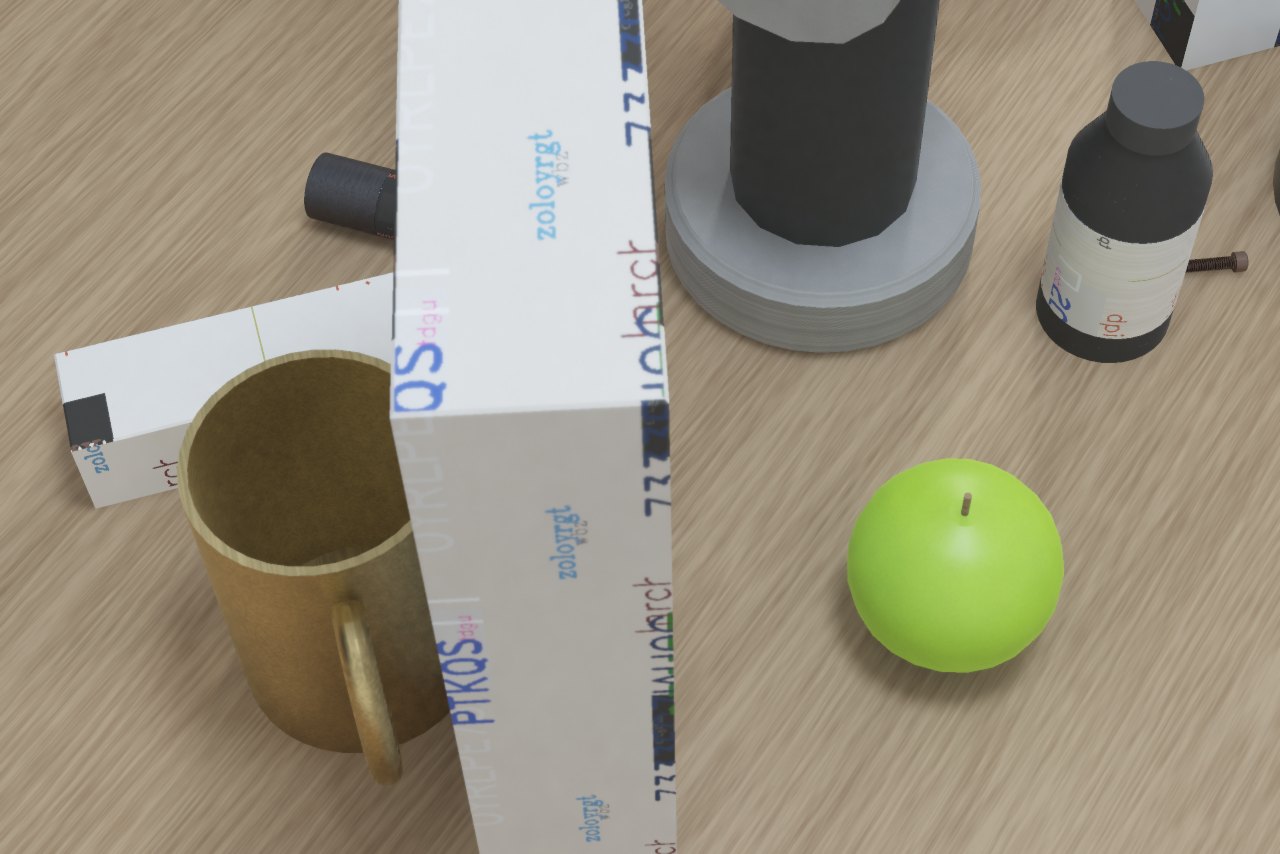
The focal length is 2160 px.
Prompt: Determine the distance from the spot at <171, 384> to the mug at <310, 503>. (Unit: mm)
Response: 71 millimetres

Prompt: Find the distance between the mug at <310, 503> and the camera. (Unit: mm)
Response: 720 millimetres

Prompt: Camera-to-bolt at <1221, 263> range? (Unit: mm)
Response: 809 millimetres

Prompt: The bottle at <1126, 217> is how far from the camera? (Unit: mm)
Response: 724 millimetres

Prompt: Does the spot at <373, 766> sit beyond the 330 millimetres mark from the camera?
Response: Yes

